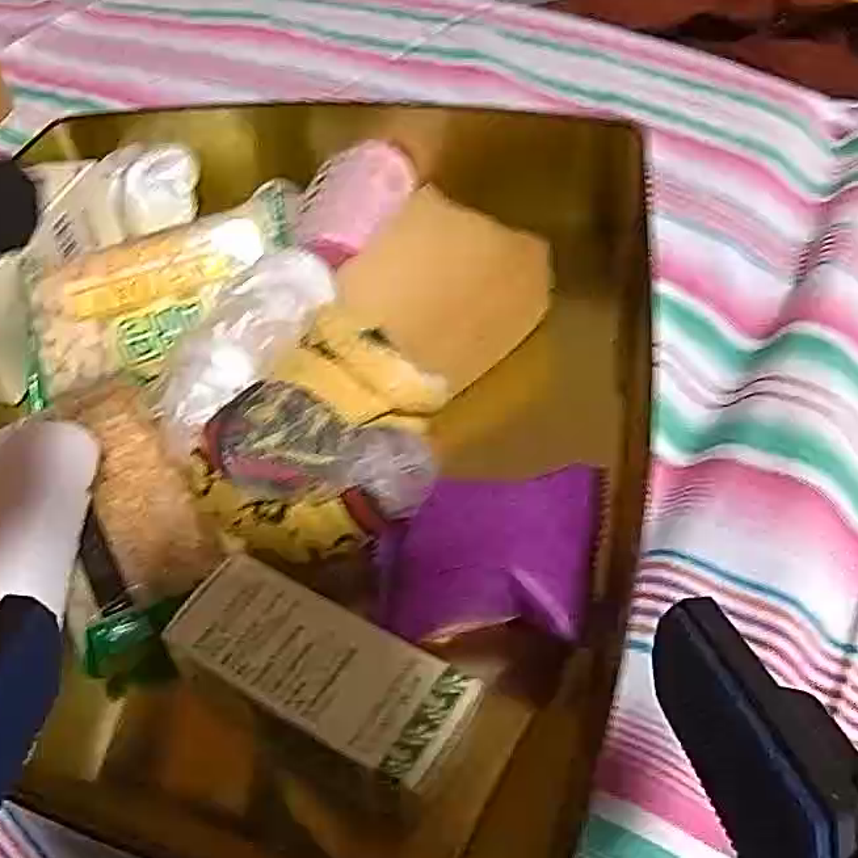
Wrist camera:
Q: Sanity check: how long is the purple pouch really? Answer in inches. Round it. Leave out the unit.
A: 2
